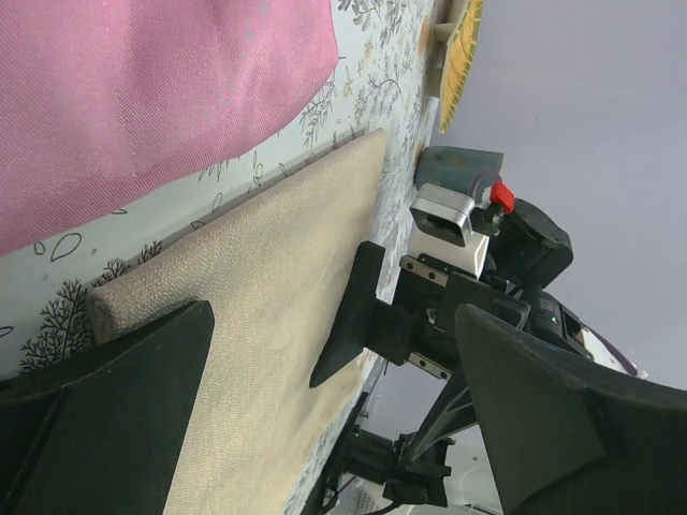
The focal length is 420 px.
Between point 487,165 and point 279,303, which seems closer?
point 279,303

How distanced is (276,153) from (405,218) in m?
0.465

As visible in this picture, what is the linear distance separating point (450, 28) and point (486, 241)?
0.283 m

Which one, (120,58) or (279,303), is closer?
(120,58)

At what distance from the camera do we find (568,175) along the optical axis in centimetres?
66.9

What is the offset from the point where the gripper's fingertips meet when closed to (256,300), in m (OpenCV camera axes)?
(-0.034, 0.000, 0.038)

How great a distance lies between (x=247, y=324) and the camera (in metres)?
0.185

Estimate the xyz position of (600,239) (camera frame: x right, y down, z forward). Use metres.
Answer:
(0.432, -0.035, 0.678)

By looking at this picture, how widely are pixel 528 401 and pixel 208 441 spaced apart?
13.6cm

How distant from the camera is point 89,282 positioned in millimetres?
104

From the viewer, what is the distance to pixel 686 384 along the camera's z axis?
69.2cm

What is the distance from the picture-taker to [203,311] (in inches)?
5.68

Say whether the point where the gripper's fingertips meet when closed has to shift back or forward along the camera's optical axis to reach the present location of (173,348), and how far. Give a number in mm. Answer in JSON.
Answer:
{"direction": "back", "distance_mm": 32}

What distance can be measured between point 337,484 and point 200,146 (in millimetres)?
540

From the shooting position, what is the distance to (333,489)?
1.748 feet

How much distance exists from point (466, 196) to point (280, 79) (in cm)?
21.9

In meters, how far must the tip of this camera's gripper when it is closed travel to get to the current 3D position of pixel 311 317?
0.125

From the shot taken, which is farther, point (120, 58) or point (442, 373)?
point (442, 373)

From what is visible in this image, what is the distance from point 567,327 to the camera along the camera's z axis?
394 millimetres

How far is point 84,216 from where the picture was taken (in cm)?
8.6

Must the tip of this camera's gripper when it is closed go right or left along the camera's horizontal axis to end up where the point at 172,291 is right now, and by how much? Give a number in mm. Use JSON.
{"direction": "left", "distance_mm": 48}

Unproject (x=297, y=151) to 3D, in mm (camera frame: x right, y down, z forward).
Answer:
(-18, -53, 203)

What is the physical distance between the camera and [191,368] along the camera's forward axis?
5.20 inches

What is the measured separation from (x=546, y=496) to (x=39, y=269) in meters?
0.118

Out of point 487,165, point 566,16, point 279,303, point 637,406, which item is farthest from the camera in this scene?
point 566,16

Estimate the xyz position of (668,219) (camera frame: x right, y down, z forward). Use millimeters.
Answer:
(515, -65, 642)

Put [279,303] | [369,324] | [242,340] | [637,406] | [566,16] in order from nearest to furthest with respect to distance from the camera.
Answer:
[637,406] → [242,340] → [279,303] → [369,324] → [566,16]
